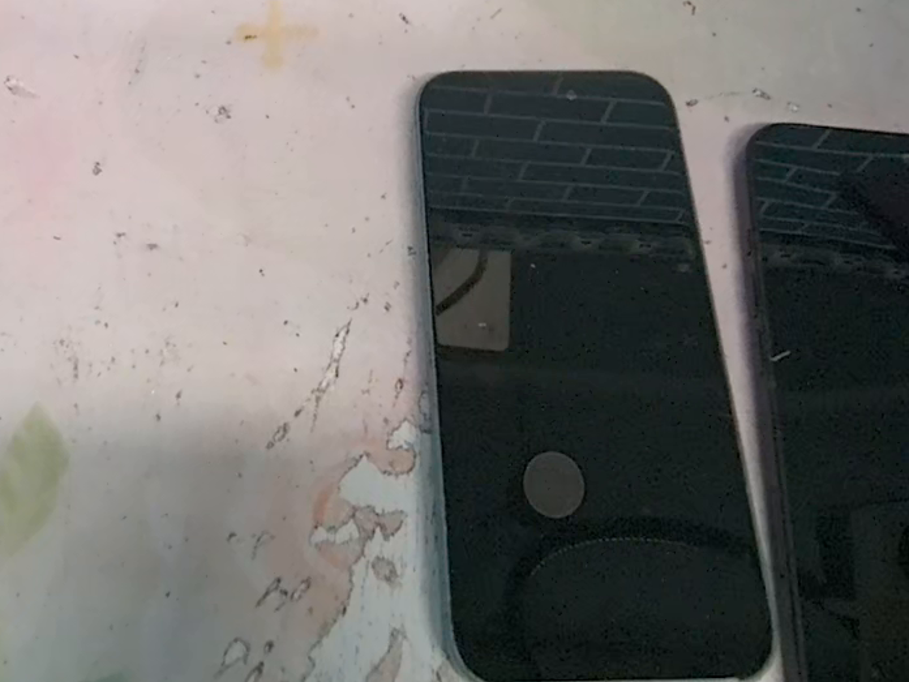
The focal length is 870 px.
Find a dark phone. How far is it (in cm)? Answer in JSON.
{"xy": [599, 547], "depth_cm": 19.8}
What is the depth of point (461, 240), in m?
0.227
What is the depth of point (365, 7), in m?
0.268
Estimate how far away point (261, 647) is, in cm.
19.4
